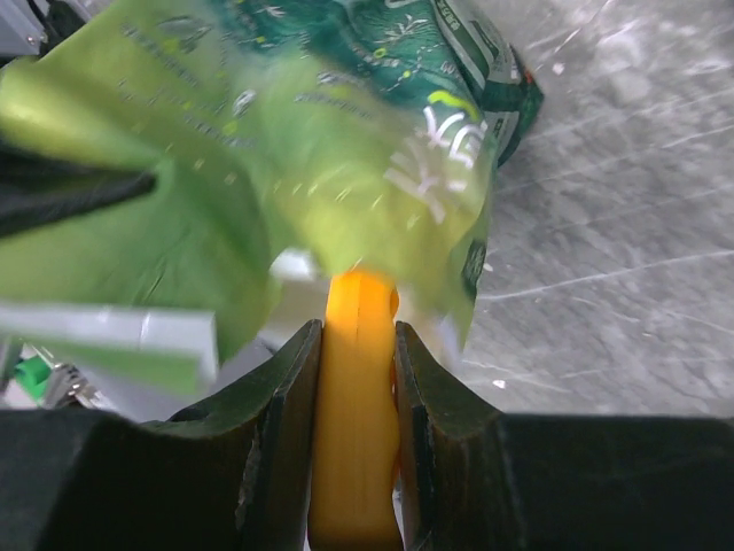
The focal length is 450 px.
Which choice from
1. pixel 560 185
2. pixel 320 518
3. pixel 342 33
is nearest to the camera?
pixel 320 518

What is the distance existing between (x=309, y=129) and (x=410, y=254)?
0.205 ft

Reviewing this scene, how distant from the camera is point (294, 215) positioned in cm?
16.0

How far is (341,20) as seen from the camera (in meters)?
0.198

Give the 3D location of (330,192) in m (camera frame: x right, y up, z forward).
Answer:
(-0.016, 0.028, 0.158)

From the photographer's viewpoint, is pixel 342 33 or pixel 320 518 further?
pixel 342 33

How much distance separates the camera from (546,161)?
0.973ft

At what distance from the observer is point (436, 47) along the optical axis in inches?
7.57

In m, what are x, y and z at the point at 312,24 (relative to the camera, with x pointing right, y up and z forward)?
(-0.026, 0.104, 0.188)

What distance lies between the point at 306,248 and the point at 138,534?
0.120m

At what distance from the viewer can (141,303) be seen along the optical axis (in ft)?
0.463

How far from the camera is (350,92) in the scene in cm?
17.6

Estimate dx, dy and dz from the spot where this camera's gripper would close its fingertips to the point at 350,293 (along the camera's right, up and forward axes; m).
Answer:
(-0.002, 0.012, -0.009)

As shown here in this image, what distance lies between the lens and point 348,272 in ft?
0.481

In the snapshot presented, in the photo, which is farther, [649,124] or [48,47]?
[48,47]

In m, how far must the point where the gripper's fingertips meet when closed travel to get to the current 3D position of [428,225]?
0.043

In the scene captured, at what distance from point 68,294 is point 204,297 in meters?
0.039

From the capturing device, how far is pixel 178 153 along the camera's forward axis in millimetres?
160

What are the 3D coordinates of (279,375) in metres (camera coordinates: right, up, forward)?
(-0.020, -0.022, 0.094)

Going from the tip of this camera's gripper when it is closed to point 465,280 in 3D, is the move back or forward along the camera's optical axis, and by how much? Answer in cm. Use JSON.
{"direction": "forward", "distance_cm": 2.2}

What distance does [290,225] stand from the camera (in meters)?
0.160

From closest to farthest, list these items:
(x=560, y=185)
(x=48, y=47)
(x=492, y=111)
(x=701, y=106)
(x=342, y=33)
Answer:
(x=342, y=33) < (x=492, y=111) < (x=701, y=106) < (x=560, y=185) < (x=48, y=47)

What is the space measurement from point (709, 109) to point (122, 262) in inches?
11.86

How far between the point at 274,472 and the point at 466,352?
0.325 m

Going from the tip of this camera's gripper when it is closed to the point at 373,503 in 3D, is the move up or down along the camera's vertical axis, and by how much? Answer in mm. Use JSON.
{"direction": "down", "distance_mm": 31}

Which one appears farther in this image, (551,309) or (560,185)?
(551,309)

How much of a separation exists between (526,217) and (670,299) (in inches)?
4.24
